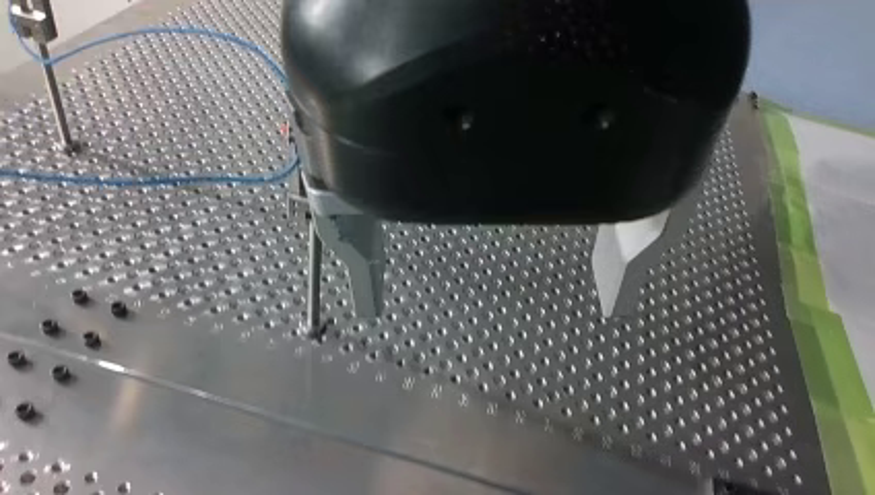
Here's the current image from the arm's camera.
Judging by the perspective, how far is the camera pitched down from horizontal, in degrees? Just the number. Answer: 40
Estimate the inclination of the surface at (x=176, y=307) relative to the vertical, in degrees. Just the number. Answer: 90
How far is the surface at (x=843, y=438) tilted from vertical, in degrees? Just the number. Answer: 89
